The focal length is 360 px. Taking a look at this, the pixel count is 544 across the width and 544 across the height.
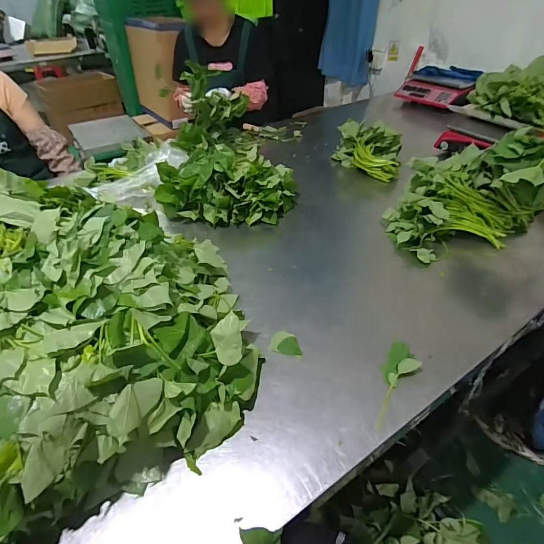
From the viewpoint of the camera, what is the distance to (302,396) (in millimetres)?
574

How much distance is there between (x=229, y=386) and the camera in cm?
53.3

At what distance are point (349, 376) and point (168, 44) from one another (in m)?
1.952

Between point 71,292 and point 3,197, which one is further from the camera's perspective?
point 3,197

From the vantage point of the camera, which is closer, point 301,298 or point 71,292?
point 71,292

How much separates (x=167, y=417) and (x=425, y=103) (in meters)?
1.657

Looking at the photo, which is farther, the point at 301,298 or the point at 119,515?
the point at 301,298

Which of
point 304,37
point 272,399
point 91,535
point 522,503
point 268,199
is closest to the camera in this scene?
point 91,535

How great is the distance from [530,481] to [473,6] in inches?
75.01

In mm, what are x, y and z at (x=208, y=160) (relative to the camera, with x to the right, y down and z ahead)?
(-171, -301, 961)

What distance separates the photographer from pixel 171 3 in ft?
7.091

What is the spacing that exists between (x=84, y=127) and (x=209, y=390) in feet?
7.081

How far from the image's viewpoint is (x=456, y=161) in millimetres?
906

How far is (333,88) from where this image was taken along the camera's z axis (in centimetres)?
234.0

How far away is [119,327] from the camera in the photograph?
19.08 inches

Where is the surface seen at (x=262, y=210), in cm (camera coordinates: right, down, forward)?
(-2.4, -16.4, 95.3)

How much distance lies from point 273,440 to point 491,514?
3.484 feet

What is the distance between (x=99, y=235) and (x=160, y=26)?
178.8cm

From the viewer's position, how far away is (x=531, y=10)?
56.29 inches

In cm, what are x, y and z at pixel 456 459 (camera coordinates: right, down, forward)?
(64.2, 65.0, 123.6)

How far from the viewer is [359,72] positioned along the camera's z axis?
2.041m

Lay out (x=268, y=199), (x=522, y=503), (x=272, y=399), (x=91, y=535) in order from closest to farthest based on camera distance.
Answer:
1. (x=91, y=535)
2. (x=272, y=399)
3. (x=268, y=199)
4. (x=522, y=503)

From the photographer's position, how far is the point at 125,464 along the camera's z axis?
1.583 feet
